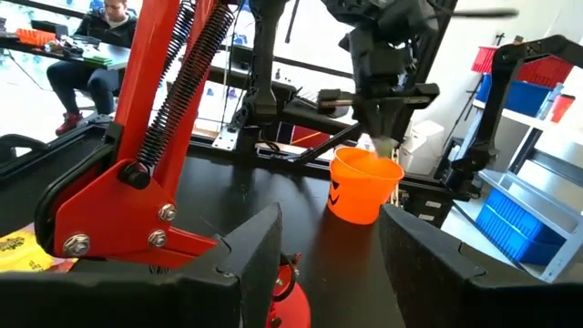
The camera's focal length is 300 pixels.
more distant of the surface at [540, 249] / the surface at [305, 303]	The surface at [540, 249]
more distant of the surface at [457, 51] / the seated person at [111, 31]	The surface at [457, 51]
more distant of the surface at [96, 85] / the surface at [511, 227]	The surface at [511, 227]
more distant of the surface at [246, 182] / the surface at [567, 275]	The surface at [567, 275]
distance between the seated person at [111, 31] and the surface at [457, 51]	3.1 m
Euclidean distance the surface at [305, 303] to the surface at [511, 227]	2.6 m
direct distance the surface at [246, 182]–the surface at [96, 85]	1.8 m
